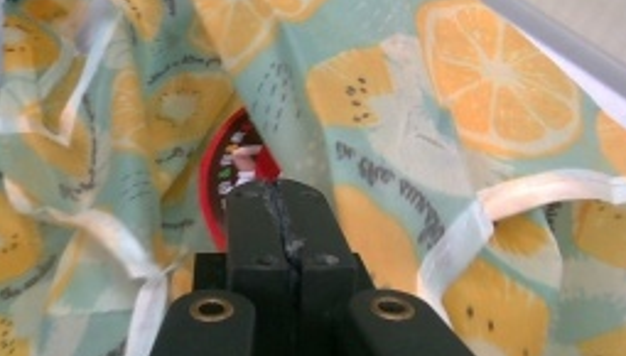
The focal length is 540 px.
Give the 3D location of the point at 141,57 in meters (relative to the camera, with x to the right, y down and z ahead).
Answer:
(-0.061, -0.043, 0.186)

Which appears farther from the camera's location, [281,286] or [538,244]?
[538,244]

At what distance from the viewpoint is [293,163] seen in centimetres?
13.2

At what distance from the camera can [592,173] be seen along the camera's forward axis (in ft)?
0.525

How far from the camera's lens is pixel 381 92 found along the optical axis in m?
0.148

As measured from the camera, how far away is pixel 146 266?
17.0 centimetres

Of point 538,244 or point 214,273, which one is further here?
point 538,244

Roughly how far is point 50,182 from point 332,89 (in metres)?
0.124

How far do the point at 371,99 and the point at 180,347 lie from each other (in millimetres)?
97

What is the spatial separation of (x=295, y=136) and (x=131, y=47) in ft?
0.282

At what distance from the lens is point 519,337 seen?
13.5cm

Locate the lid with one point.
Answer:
(229, 173)

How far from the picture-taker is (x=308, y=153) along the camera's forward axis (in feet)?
0.431

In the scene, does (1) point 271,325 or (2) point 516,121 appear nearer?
(1) point 271,325

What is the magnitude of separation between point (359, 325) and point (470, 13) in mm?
150

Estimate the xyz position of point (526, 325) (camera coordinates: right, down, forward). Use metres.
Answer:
(0.052, 0.036, 0.137)

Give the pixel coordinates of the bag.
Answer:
(455, 72)

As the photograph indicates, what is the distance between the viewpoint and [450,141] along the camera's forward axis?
143 mm

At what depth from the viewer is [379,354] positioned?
0.064 meters
